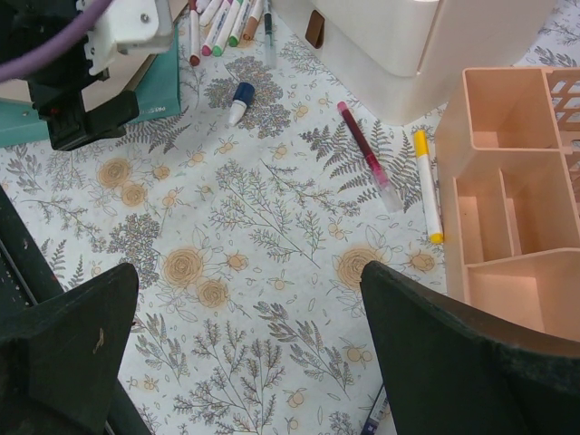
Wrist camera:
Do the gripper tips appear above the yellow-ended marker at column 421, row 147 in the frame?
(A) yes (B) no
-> B
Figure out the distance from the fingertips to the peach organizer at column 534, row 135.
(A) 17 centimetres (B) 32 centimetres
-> B
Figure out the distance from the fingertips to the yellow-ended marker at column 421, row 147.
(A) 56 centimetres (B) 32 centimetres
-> B
